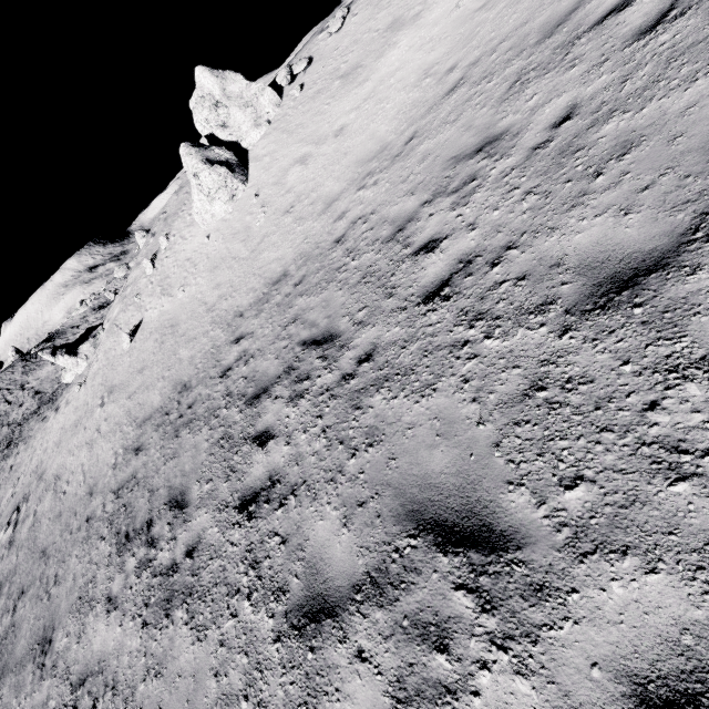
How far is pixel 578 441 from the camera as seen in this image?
2670 millimetres

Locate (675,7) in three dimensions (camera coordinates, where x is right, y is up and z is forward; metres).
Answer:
(3.87, 4.19, 4.28)

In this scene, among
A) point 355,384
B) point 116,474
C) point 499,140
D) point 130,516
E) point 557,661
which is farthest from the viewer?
point 116,474

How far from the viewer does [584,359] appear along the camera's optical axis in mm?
2959

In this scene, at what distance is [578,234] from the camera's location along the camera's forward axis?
3.63m

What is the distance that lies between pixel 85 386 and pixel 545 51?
2092cm

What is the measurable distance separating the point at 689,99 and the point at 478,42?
6450 mm

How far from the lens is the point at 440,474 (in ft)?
10.9

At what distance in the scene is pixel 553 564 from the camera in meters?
2.37

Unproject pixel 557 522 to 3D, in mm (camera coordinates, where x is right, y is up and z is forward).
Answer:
(1421, -1173, 2479)

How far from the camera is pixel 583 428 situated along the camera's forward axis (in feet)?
8.86

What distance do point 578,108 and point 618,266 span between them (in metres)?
2.93

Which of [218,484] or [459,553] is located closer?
[459,553]

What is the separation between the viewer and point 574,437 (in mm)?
2707

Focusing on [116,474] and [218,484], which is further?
[116,474]

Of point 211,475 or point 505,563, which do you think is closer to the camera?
point 505,563

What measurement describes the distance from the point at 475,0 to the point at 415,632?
1305 cm

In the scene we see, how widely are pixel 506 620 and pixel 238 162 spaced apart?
1622cm

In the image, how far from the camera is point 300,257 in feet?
31.3

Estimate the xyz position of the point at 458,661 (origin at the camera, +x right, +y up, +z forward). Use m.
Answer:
(0.72, -2.13, 2.46)

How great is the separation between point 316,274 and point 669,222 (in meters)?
6.34

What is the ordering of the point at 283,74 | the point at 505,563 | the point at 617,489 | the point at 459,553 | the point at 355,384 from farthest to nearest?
1. the point at 283,74
2. the point at 355,384
3. the point at 459,553
4. the point at 505,563
5. the point at 617,489

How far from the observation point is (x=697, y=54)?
368 centimetres
